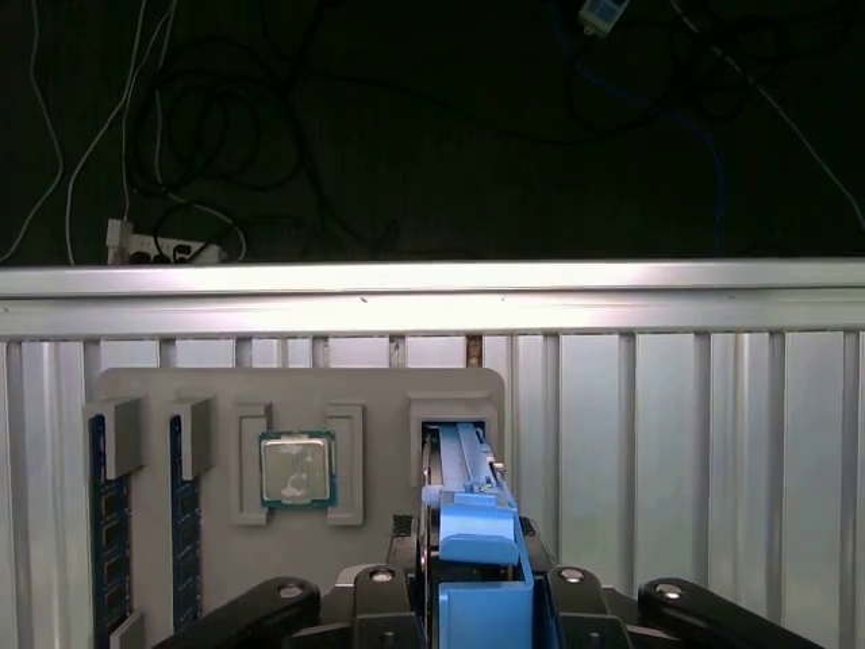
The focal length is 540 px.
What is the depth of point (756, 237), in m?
1.11
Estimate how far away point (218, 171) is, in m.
1.10
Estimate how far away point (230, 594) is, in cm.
27.3
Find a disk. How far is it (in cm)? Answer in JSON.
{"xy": [466, 521], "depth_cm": 12.5}
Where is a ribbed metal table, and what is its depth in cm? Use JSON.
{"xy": [677, 448], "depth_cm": 28.2}
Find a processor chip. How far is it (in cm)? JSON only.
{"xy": [296, 472], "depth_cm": 25.9}
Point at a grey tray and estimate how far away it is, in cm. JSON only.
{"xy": [365, 392], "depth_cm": 27.0}
